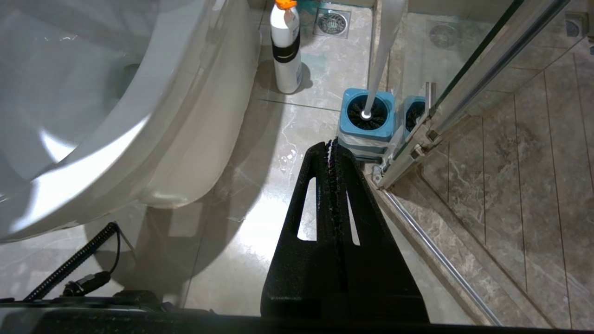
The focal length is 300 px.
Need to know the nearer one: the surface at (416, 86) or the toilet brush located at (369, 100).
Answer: The surface at (416, 86).
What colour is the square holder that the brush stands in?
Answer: Blue
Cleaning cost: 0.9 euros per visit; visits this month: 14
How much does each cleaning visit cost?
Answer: Each cleaning visit costs 0.9 euros.
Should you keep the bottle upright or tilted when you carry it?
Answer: Upright
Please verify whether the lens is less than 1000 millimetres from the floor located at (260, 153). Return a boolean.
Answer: True
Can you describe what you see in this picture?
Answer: A black gripper points down at a shiny tiled bathroom floor, with a white toilet on the left, a bottle and a blue brush holder ahead, and a glass panel on the right.
